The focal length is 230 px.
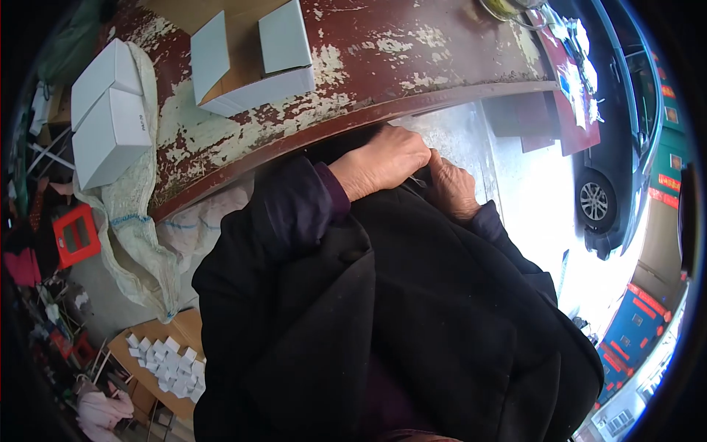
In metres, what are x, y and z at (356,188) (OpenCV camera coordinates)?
(0.008, -0.033, 0.236)

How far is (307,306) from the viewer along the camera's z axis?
0.483 feet

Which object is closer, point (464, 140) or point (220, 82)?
point (220, 82)

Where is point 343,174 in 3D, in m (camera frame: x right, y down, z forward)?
(-0.005, -0.047, 0.232)

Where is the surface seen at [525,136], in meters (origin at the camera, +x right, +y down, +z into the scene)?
(1.040, -0.494, 0.962)

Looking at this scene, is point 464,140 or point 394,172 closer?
point 394,172

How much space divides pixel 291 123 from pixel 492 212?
0.299 m

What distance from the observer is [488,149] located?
3.387ft

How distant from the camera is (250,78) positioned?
21.2 cm

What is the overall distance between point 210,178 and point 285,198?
0.364 feet

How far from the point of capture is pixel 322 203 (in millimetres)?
211

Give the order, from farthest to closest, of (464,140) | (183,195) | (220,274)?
1. (464,140)
2. (183,195)
3. (220,274)

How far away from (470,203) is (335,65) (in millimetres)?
259

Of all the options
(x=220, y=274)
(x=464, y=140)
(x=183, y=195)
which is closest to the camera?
(x=220, y=274)

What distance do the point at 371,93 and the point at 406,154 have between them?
88 millimetres

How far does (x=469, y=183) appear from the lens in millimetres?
308

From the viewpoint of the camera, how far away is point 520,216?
1.218 metres

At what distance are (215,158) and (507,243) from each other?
413 mm

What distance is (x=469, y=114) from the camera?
3.135ft

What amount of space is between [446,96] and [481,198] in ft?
3.289

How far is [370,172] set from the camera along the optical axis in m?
0.235

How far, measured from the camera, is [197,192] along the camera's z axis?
0.774 feet
